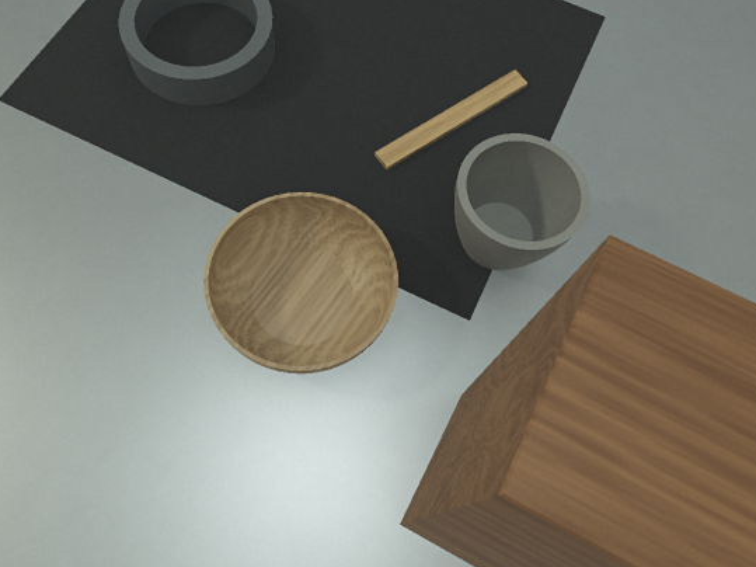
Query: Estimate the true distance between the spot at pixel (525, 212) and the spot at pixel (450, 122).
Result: Approximately 7.7 cm.
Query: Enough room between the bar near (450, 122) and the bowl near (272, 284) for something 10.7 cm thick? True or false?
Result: False.
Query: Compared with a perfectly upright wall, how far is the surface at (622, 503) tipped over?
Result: Approximately 90°.
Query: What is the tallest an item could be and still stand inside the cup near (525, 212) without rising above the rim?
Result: Approximately 4.7 cm.
